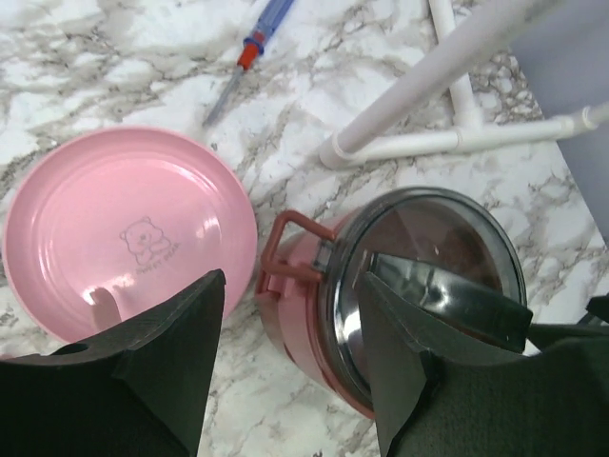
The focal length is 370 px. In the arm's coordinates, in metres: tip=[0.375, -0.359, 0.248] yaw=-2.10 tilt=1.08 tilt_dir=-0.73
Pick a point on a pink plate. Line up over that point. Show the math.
Pink plate: pixel (129, 211)
Going straight down, the gripper lands at: (220, 291)
Error right in the image ≈ -0.085 m
Error up in the image ≈ 0.071 m
Image right, in the arm's axes = (cos(yaw), sin(yaw)) = (cos(-2.10), sin(-2.10)) = (-0.505, -0.863)
Image up, in the arm's axes = (-sin(yaw), cos(yaw)) = (0.863, -0.505)
Move = error right × image right + error up × image up = -0.085 × (-0.505, -0.863) + 0.071 × (0.863, -0.505) = (0.104, 0.038) m
New position = tip + move = (0.375, -0.359) + (0.104, 0.038) = (0.479, -0.321) m
Length of the move = √(0.104² + 0.038²) = 0.111 m
Lined up before the move (within 0.02 m)? 0.111 ≥ 0.02, so no
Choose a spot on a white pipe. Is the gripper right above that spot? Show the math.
White pipe: pixel (500, 19)
Going straight down, the gripper lands at: (220, 291)
Error right in the image ≈ 0.103 m
Error up in the image ≈ 0.131 m
Image right, in the arm's axes = (cos(yaw), sin(yaw)) = (cos(-2.10), sin(-2.10)) = (-0.505, -0.863)
Image up, in the arm's axes = (-sin(yaw), cos(yaw)) = (0.863, -0.505)
Move = error right × image right + error up × image up = 0.103 × (-0.505, -0.863) + 0.131 × (0.863, -0.505) = (0.061, -0.155) m
New position = tip + move = (0.375, -0.359) + (0.061, -0.155) = (0.436, -0.514) m
Length of the move = √(0.061² + (-0.155)²) = 0.167 m
Lined up (within 0.02 m)? 0.167 ≥ 0.02, so no
